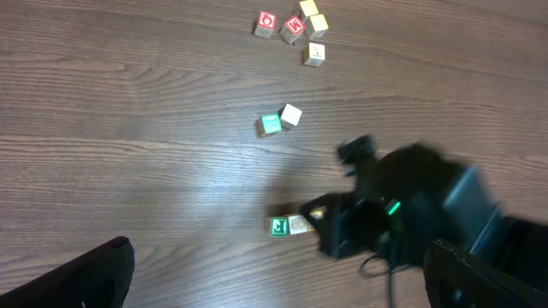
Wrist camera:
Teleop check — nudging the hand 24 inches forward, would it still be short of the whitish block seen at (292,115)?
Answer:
Nope
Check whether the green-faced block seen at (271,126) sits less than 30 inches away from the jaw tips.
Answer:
Yep
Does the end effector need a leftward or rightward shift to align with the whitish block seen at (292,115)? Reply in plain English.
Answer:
Right, no doubt.
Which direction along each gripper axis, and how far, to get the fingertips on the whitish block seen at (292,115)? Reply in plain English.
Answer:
It's 1.1 inches right, 3.0 inches down and 15.2 inches forward.
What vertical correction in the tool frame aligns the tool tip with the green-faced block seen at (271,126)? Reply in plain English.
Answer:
Move 3.5 inches down.
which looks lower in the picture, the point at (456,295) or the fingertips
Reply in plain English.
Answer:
In the picture, the point at (456,295) appears lower than the fingertips.
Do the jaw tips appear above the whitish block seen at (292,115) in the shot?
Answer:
Nope.
